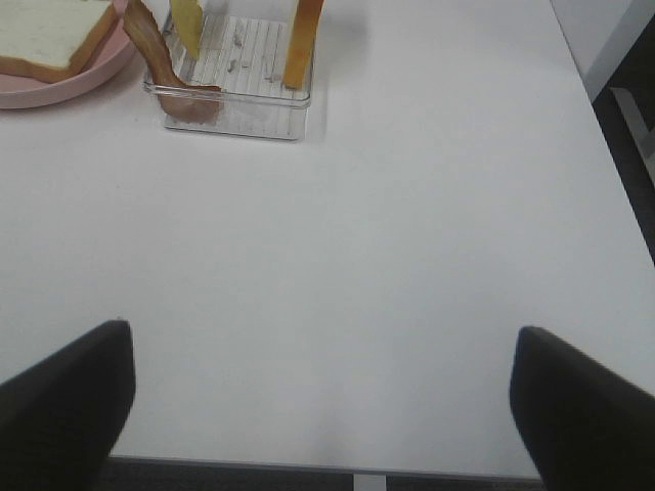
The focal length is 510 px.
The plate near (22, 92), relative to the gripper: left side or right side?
left

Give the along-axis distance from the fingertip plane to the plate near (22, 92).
32.4 cm

